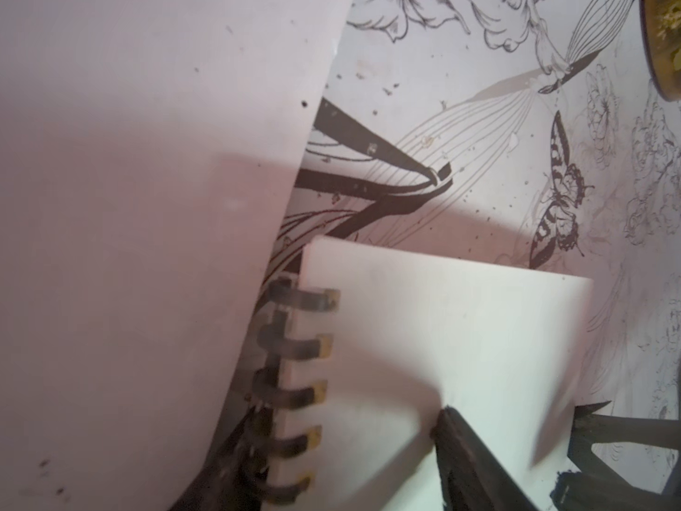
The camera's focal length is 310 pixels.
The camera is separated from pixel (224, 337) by 8.3cm.
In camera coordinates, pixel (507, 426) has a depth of 12.8cm.
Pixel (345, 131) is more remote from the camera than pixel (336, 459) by 2.6cm.
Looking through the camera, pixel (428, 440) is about 9.8cm away.
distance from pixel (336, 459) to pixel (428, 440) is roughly 3.5cm
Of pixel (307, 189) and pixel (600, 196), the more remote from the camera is pixel (600, 196).
